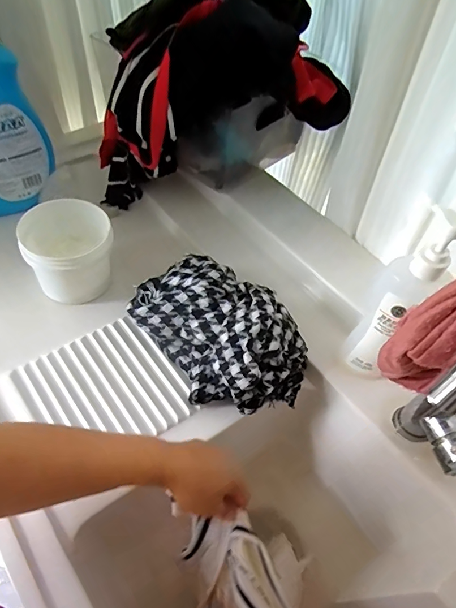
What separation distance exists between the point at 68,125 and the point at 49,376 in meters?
0.557

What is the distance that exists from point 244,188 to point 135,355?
33.5 centimetres

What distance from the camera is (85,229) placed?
646mm

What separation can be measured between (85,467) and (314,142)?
64.0 centimetres

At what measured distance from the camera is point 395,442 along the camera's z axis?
508 millimetres

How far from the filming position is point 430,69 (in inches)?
19.02

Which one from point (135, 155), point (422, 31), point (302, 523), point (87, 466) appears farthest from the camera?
point (135, 155)

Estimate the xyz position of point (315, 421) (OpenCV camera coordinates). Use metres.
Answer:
(0.121, 0.166, 0.577)

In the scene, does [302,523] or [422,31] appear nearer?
[422,31]

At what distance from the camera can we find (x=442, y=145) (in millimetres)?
501

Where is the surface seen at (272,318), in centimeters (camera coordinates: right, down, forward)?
(5.2, 2.1, 51.5)

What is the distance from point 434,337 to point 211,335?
0.260m

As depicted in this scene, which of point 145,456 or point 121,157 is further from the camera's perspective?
point 121,157

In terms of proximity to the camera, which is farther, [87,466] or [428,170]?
[428,170]

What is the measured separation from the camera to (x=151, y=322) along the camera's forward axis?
543 millimetres

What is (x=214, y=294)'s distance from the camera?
0.534 meters

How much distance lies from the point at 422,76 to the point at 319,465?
1.573ft

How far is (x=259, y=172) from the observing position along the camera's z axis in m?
0.765

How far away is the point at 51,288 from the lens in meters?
0.575

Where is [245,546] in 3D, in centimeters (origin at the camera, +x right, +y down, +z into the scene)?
(1.8, 25.3, 40.6)

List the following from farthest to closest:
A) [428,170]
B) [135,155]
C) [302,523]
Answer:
1. [135,155]
2. [302,523]
3. [428,170]

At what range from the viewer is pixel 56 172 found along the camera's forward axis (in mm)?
721

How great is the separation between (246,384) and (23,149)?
1.688 feet
